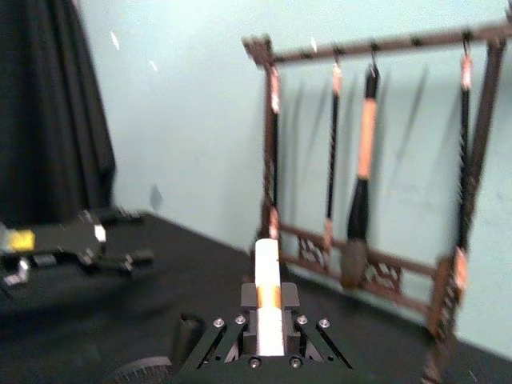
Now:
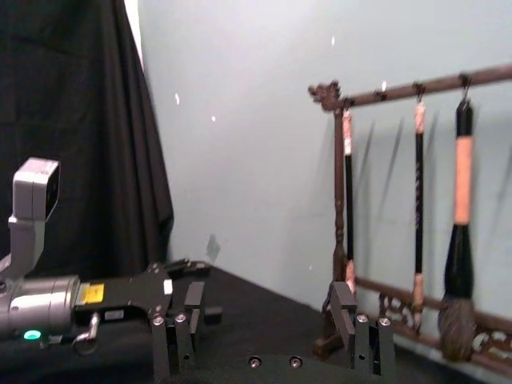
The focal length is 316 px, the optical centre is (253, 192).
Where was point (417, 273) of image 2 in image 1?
[327, 219]
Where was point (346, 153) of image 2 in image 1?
[273, 109]
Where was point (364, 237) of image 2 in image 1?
[291, 188]
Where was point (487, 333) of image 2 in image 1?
[374, 265]
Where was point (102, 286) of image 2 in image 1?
[29, 231]
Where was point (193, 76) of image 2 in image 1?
[130, 16]
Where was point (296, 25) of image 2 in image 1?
out of view
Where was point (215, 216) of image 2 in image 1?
[157, 166]
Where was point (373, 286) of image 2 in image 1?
[294, 231]
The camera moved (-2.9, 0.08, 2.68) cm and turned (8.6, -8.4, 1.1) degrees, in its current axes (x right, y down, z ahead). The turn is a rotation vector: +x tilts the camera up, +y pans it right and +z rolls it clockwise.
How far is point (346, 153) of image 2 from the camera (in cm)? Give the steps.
In image 1: (273, 109)
Lens distortion: small
Corrected for the turn = (273, 109) rotated by (-8.6, 8.4, -1.1) degrees = (318, 156)
Disparity in x = 318 − 346 = -28 px
Pixels from centre = 318 − 253 = 65 px
Depth = (focal length × move right − pixels from centre × move ahead) / disparity = (316 × (-2.9) − 65 × 2.68) / (-28) = (-916.4 − 174.2) / (-28) = -1090.6 / (-28) = 38.9 cm
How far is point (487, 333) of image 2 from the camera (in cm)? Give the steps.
In image 1: (374, 265)
Lens distortion: small
Corrected for the turn = (374, 265) rotated by (-8.6, 8.4, -1.1) degrees = (441, 322)
Disparity in x = 441 − 487 = -46 px
Pixels from centre = 441 − 253 = 188 px
Depth = (focal length × move right − pixels from centre × move ahead) / disparity = (316 × (-2.9) − 188 × 2.68) / (-46) = (-916.4 − 503.84) / (-46) = -1420.24 / (-46) = 30.9 cm
